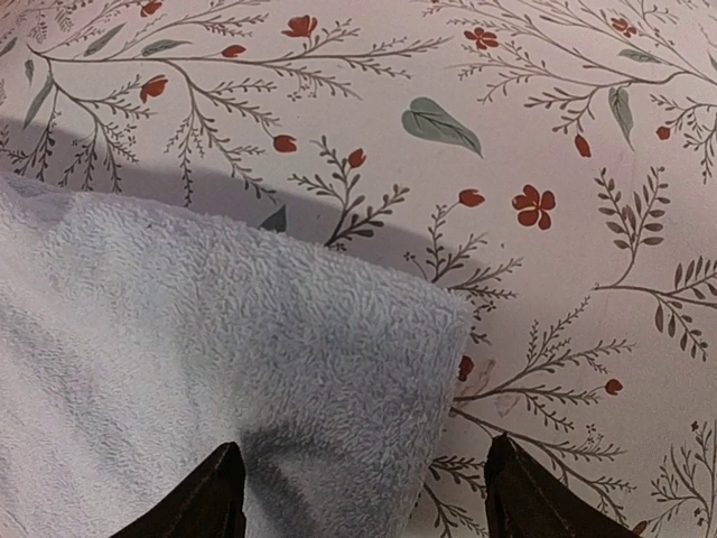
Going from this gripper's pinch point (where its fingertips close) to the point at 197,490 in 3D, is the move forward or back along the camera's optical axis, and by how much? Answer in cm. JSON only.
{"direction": "back", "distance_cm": 2.6}

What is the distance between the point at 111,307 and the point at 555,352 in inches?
5.65

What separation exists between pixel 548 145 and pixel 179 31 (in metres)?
0.182

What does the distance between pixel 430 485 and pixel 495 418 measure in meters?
0.029

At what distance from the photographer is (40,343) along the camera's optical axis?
0.108 metres

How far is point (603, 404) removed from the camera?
106 millimetres

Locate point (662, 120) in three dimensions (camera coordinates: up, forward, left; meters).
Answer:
(0.066, 0.127, -0.138)

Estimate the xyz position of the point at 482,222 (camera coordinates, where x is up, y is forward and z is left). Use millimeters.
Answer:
(15, 122, -41)

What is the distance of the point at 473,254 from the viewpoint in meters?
0.120

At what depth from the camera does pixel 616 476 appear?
0.325 feet

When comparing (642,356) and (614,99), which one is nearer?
(642,356)

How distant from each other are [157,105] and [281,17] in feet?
0.232

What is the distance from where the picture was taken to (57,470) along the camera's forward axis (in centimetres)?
9.8

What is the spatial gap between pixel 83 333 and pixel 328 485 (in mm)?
96

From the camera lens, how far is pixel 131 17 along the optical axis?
0.165 m

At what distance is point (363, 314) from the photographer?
0.322ft

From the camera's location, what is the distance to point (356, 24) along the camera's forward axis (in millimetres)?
146

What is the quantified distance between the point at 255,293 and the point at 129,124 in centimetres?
11.4

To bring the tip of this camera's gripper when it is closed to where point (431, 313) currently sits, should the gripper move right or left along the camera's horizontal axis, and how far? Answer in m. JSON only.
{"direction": "right", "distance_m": 0.017}

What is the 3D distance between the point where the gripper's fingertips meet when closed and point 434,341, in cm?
3.8

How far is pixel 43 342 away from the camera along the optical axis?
10.9 centimetres

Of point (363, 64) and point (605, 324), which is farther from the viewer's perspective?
point (363, 64)

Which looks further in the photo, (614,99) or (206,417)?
(614,99)

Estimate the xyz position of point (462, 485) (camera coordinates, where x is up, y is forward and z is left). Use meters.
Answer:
(-0.069, 0.104, -0.032)

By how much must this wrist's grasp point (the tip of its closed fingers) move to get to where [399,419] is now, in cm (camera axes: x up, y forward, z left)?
(1.2, 0.2, -0.9)
